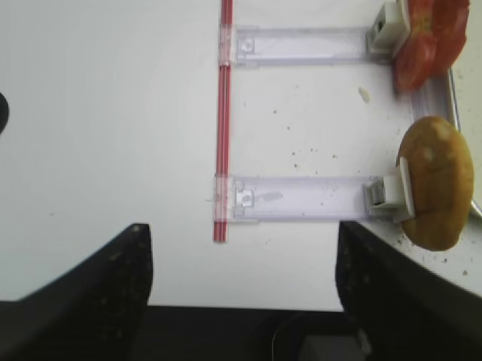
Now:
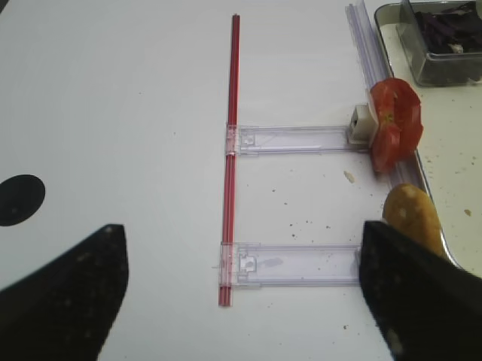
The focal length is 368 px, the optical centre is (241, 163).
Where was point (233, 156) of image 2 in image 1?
[228, 66]
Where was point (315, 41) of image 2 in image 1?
out of view
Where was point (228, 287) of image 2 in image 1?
[223, 222]
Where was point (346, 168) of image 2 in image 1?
[361, 84]
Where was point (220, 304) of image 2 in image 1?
[215, 240]
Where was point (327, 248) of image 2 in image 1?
[332, 180]
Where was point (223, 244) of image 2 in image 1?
[217, 176]
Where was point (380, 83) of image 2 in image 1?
out of view
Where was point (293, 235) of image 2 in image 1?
[295, 165]
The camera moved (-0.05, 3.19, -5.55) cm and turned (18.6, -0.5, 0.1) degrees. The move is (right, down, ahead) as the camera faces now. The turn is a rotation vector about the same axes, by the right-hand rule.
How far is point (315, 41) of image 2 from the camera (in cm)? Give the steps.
Match in image 1: out of view, so can't triangulate
Depth ≈ 49.0 cm
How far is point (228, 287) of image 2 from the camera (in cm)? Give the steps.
Match in image 1: (223, 222)
Lens distortion: small
Without the rotation = (223, 222) rotated by (-18.6, 0.5, -0.1) degrees = (225, 356)
Disparity in y = 356 − 287 = 69 px
Pixels from centre = 356 − 163 = 193 px
Depth = (focal length × move down − pixels from centre × move ahead) ÷ disparity = (368 × 3.19 − 193 × (-5.55)) ÷ 69 = (1173.92 − (-1071.15)) ÷ 69 = 2245.07 ÷ 69 = 32.5 cm
